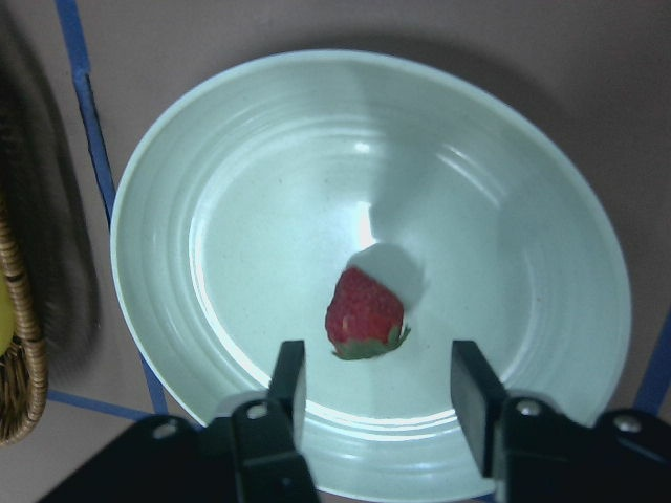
Prompt: For this photo, is the spot at [78, 62] or the spot at [47, 263] closer to the camera?
Response: The spot at [78, 62] is closest.

Prompt: Which is nearer to us in this shot, the spot at [61, 101] or the spot at [615, 307]?
Response: the spot at [615, 307]

Prompt: Between the spot at [354, 341] and the spot at [533, 159], what's closest to the camera?
Response: That's the spot at [533, 159].

Prompt: Determine whether the spot at [172, 359] is located at a distance greater than 50 cm from the camera. Answer yes or no.
Response: no

Prompt: distance the spot at [172, 359] and the spot at [47, 263]
Measure in cm.
Response: I'd say 8.6 cm.

